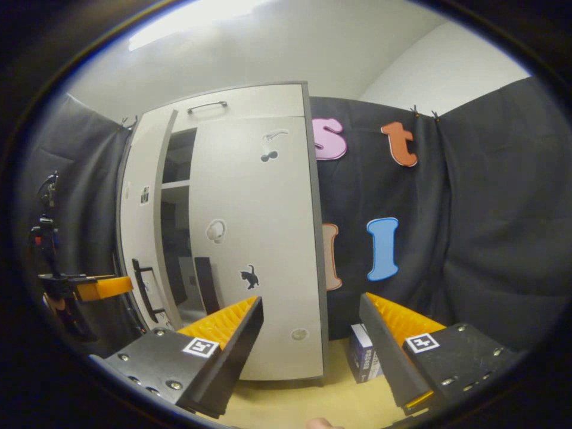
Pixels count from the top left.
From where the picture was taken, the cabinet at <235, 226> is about 0.40 m away.
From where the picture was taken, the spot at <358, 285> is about 0.75 m away.
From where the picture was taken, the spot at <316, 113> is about 0.79 m away.
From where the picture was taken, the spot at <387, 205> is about 0.74 m away.
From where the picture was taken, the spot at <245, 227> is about 0.39 m away.
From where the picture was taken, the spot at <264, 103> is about 0.43 m away.
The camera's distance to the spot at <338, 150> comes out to 0.75 m.
